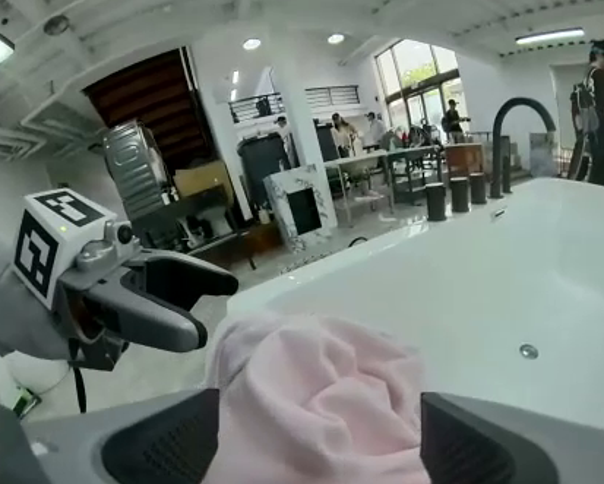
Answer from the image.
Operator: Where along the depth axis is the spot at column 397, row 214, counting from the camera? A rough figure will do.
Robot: 2.7 meters.
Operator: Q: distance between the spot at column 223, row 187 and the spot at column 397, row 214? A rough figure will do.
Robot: 2.1 meters.
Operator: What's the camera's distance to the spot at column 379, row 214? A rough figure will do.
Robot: 2.9 meters.
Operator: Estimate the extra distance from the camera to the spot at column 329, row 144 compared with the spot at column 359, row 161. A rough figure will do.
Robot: 0.4 meters.
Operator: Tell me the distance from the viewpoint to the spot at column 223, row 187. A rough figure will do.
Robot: 1.9 meters.
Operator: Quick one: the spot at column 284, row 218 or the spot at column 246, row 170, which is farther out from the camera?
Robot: The spot at column 246, row 170.
